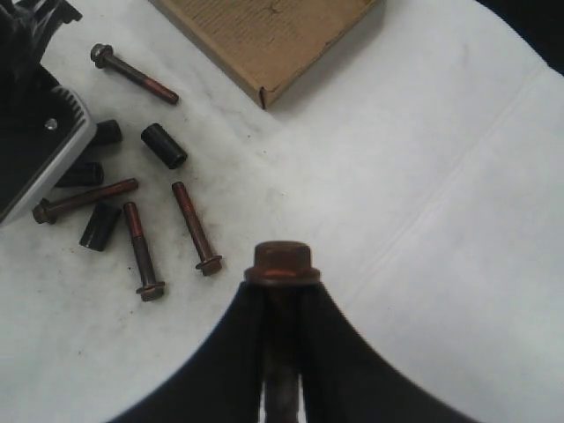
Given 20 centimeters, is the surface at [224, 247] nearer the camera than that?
Nope

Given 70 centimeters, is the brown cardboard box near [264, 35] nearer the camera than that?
Yep

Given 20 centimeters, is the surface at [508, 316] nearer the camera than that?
Nope

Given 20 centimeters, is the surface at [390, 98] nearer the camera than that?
Nope

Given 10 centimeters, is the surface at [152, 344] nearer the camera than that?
Nope

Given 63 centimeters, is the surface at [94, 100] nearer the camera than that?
Yep

